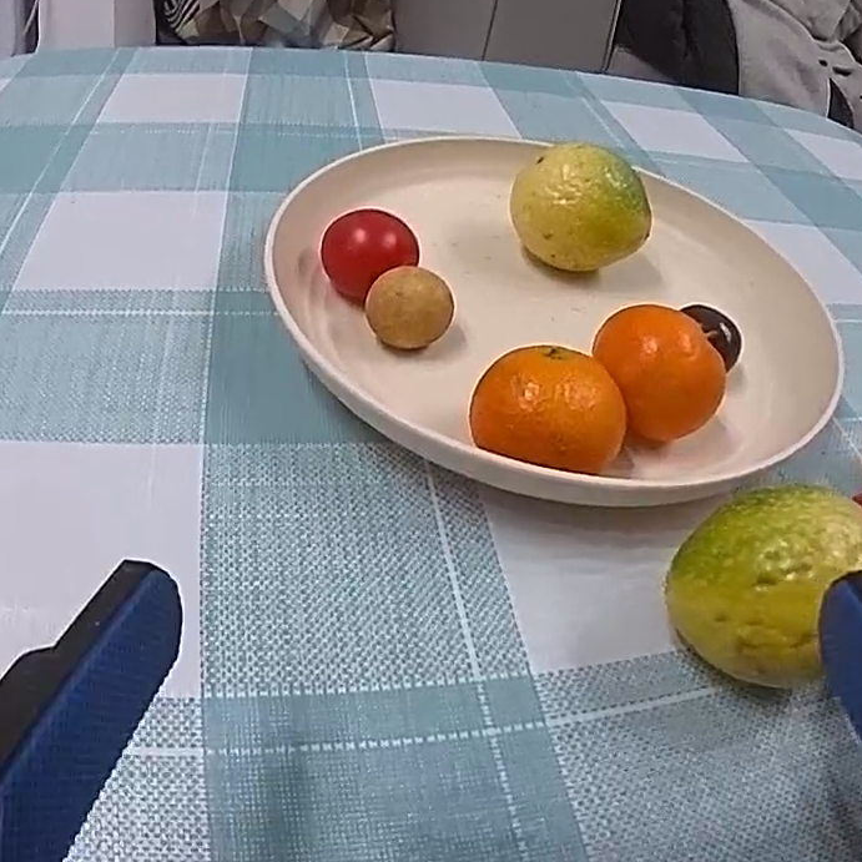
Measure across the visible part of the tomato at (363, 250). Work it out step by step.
Physical size ≈ 3.0 cm
Edges: (328, 276), (402, 222)
Size in pixels = √((402 − 328)² + (276 − 222)²) = 92 px
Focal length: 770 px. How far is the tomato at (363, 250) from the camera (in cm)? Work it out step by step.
Depth = focal length × physical size / size in pixels = 770 × 3.0 / 92 = 25.1 cm
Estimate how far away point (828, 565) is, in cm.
14.4
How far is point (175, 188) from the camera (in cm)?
30.4
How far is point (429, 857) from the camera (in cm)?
12.6
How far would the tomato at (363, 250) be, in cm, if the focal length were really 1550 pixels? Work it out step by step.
Depth = focal length × physical size / size in pixels = 1550 × 3.0 / 92 = 50.5 cm
